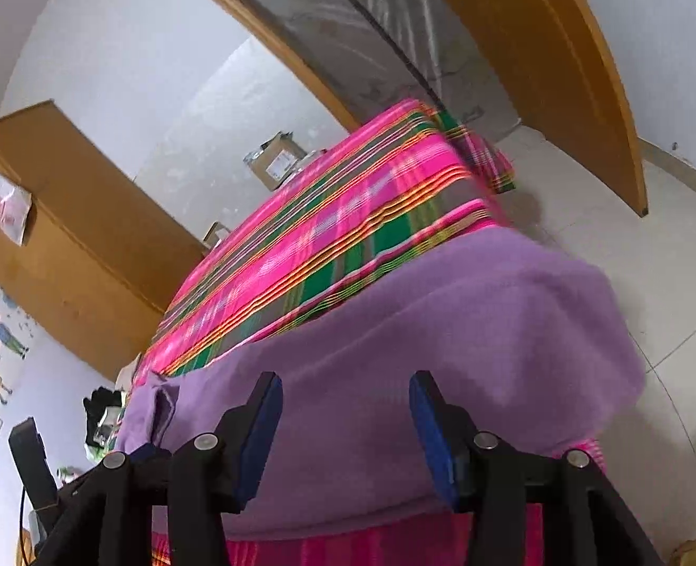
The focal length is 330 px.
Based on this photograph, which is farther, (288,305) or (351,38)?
(351,38)

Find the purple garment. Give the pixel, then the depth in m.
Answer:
[456, 303], 0.149 m

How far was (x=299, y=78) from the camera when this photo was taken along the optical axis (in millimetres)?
1164

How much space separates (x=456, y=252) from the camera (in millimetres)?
170

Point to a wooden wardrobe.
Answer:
(66, 229)

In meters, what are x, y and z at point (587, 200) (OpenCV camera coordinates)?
(0.880, -0.313, 0.925)

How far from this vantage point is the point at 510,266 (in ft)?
0.47

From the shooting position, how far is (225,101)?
3.942 feet

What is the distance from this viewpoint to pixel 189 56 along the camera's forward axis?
1046 millimetres

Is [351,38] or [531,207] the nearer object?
[531,207]

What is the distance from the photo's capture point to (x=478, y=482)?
2.44 inches

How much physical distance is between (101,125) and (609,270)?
2232 millimetres

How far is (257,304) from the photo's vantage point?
352 mm

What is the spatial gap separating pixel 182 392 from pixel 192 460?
29.9 centimetres

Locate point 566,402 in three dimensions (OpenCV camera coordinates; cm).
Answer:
(7.8, 4.2, 9.0)

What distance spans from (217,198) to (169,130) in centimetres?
44.1

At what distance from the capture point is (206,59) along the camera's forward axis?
1.07 m

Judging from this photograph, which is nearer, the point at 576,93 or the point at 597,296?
the point at 597,296

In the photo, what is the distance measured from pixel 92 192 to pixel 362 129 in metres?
1.31
